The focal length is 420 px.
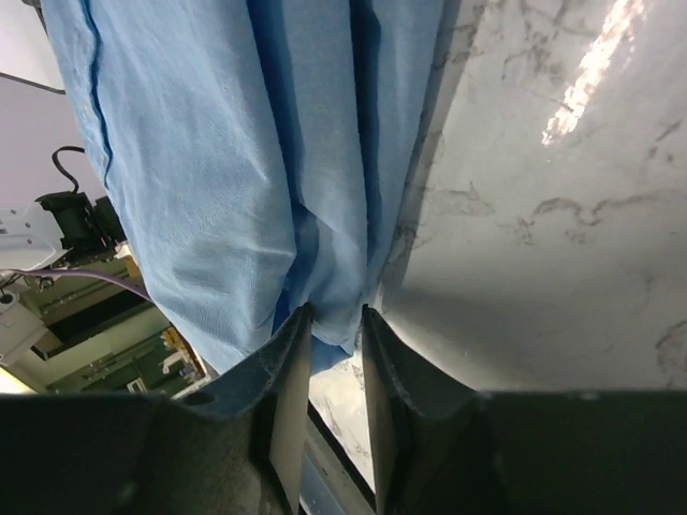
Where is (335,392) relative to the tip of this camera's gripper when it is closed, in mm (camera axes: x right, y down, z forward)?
(-2, 63, 113)

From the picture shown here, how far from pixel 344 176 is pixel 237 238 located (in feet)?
0.124

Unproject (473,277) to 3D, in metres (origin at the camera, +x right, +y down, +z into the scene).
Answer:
(0.033, 0.005, 0.105)

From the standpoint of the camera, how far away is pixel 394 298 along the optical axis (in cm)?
14.4

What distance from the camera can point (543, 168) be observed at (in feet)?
0.248

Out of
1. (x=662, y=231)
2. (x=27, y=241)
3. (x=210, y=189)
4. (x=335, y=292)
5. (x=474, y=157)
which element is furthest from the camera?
(x=27, y=241)

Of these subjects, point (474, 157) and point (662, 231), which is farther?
point (474, 157)

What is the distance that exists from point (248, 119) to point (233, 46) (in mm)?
14

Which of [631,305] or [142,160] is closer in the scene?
[631,305]

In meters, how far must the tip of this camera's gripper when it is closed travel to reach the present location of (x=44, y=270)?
0.481

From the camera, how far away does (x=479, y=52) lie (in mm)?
75

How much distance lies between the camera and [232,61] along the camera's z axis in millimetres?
81

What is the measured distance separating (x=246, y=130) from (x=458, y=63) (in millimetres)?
45

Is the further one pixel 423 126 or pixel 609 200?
pixel 423 126

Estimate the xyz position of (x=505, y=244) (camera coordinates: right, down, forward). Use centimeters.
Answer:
(3.6, -0.3, 9.1)

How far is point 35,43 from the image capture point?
453 mm

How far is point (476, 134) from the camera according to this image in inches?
3.33

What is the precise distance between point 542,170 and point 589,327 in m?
0.033

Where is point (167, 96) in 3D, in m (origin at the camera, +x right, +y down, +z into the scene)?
(-0.048, -0.045, 0.116)

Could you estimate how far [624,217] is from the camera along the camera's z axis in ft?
0.222

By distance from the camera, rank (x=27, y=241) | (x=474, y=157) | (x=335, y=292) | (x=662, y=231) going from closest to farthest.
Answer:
(x=662, y=231) → (x=474, y=157) → (x=335, y=292) → (x=27, y=241)

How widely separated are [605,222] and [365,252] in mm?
62

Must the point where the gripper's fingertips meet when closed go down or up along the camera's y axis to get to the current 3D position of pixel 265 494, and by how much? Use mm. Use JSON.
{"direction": "down", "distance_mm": 18}

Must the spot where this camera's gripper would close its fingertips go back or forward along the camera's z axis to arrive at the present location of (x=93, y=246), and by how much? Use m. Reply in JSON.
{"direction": "forward", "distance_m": 0.353}

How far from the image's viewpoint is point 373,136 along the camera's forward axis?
97 mm

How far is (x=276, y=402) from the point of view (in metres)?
0.075
